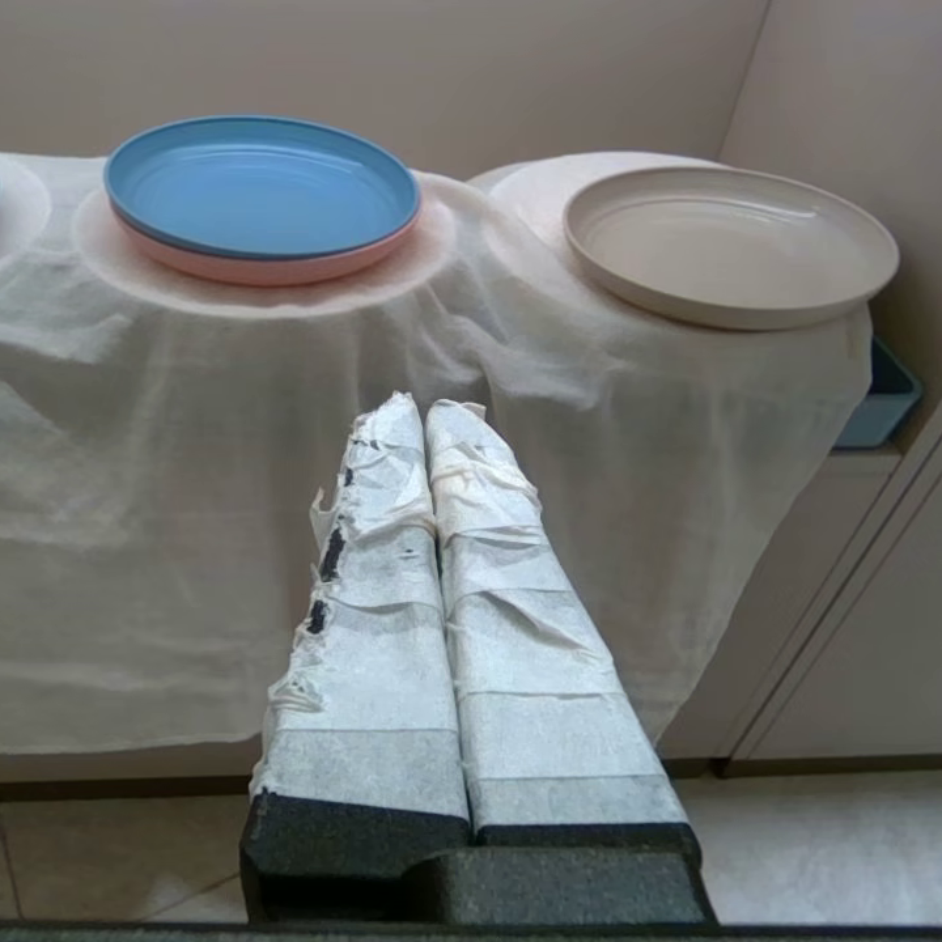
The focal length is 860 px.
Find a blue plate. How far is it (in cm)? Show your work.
Position in the image: (242, 185)
Endpoints: (107, 188), (418, 188)
Apparent size = 418 - 107 = 311 px
Physical size ≈ 19.8 cm
Distance = focal length · physical size / apparent size = 860 · 19.8 / 311 = 54.8 cm
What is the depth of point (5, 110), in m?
0.704
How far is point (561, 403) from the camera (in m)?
0.488
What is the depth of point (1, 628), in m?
0.477
